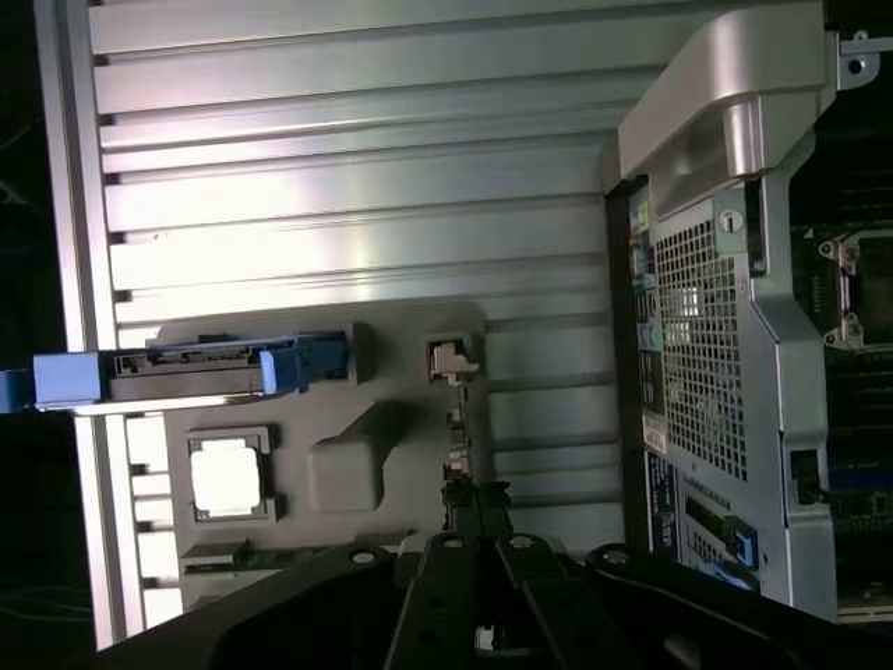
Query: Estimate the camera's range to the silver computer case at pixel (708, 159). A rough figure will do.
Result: The distance from the camera to the silver computer case at pixel (708, 159) comes out to 26 centimeters.
